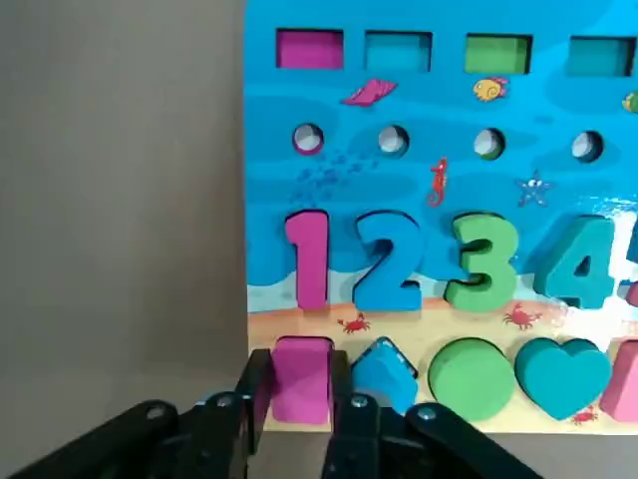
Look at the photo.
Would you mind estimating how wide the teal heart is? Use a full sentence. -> The width of the teal heart is 0.036 m.
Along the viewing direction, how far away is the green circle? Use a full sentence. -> The green circle is at a depth of 0.157 m.
